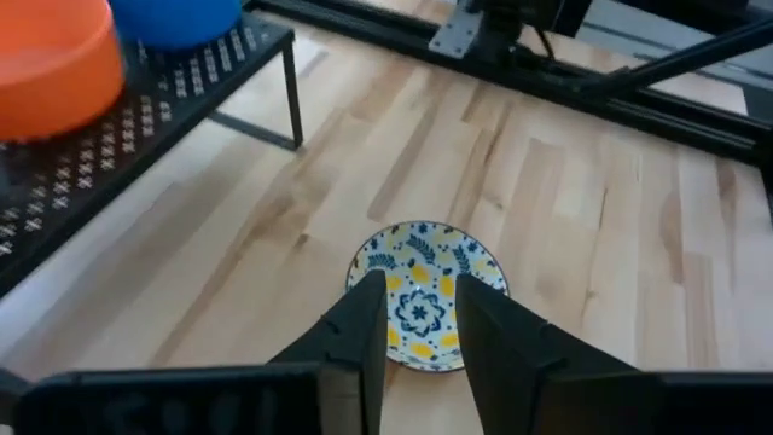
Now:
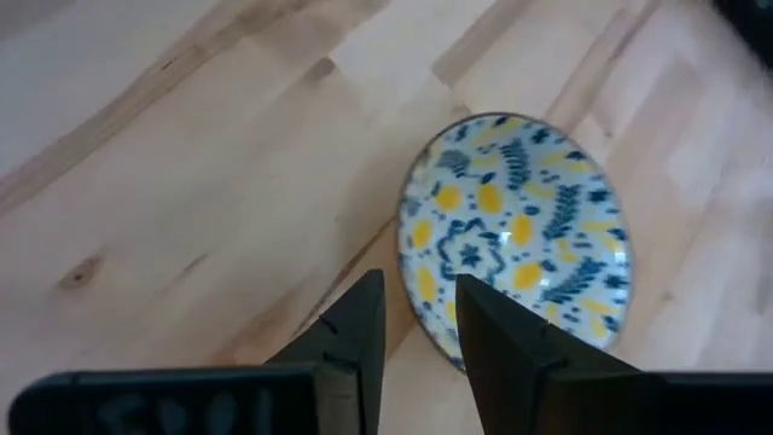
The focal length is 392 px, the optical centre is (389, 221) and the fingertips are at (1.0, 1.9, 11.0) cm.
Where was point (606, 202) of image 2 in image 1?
[478, 248]
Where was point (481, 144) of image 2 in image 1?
[393, 245]
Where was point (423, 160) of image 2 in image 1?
[354, 264]
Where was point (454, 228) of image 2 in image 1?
[403, 299]
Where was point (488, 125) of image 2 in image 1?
[388, 233]
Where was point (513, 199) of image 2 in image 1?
[434, 269]
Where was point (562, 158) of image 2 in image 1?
[443, 234]
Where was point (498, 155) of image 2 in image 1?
[408, 247]
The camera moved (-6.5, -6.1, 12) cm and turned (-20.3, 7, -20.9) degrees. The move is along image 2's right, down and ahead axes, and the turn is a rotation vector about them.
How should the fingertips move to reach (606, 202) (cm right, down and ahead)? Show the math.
In image 1: (478, 248)
Lens distortion: small
Without the rotation = (478, 248) rotated by (20.3, -7, 20.9) degrees = (441, 132)
Shift in x = 441 - 606 = -165 px
Pixels from centre = 441 - 389 = 52 px
Depth = (focal length × move right - pixels from centre × move ahead) / shift = (392 × (-6.5) - 52 × 12) / (-165) = (-2548 - 624) / (-165) = -3172 / (-165) = 19.2 cm
Right of the camera = (x - centre x) × depth / focal length = (606 - 389) × 19.2 / 392 = 10.6 cm
Down from the camera = (y - centre y) × depth / focal length = (202 - 221) × 19.2 / 392 = -0.9 cm
Offset = (right, down, depth) - fingertips = (10.6, -0.9, 19.2) - (1.0, 1.9, 11.0) = (9.6, -2.8, 8.2) cm
Is that point where the fingertips would close? no
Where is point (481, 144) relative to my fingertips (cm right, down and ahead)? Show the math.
In image 1: (393, 245)
Lens distortion: small
Without the rotation = (393, 245) rotated by (20.3, -7, 20.9) degrees = (362, 96)
Shift in x = 362 - 481 = -119 px
Pixels from centre = 362 - 389 = -27 px
Depth = (focal length × move right - pixels from centre × move ahead) / shift = (392 × (-6.5) - (-27) × 12) / (-119) = (-2548 - (-324)) / (-119) = -2224 / (-119) = 18.7 cm
Right of the camera = (x - centre x) × depth / focal length = (481 - 389) × 18.7 / 392 = 4.4 cm
Down from the camera = (y - centre y) × depth / focal length = (144 - 221) × 18.7 / 392 = -3.7 cm
Offset = (right, down, depth) - fingertips = (4.4, -3.7, 18.7) - (1.0, 1.9, 11.0) = (3.4, -5.6, 7.7) cm
Is that point where the fingertips would close? no
